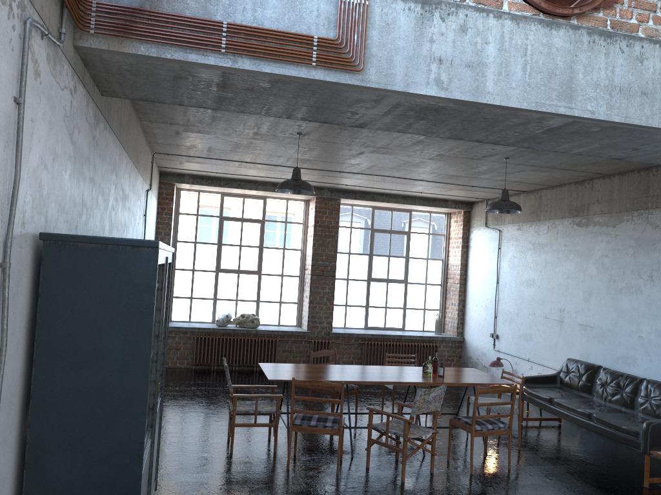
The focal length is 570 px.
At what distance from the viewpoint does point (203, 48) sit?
11.5 ft

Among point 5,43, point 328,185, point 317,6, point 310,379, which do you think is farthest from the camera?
point 328,185

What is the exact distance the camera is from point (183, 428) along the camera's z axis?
7412 millimetres

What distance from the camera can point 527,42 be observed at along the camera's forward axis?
406 centimetres

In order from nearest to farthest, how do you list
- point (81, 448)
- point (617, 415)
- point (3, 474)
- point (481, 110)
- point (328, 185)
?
point (3, 474)
point (81, 448)
point (481, 110)
point (617, 415)
point (328, 185)

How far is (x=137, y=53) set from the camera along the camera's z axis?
11.3 feet

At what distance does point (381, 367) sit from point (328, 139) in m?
3.16

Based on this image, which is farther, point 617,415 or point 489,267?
point 489,267

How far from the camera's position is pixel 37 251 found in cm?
293

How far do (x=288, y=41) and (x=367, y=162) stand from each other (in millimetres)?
5357

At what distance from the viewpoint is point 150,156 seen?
353 inches

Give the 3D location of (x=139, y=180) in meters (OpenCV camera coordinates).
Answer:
(-2.56, -0.91, 7.68)

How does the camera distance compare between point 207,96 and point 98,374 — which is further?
point 207,96

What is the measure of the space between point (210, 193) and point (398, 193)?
13.4ft

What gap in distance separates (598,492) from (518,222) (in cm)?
590

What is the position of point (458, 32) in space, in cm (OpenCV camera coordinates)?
(88, -148, 394)

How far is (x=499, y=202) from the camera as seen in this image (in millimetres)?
7821

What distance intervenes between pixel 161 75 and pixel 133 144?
3082 millimetres

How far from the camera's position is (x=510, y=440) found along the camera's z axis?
6669mm

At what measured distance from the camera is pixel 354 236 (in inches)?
521

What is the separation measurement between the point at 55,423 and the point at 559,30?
13.4ft

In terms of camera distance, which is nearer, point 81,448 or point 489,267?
point 81,448

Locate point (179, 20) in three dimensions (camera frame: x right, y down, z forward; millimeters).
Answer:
(-927, -1390, 3507)
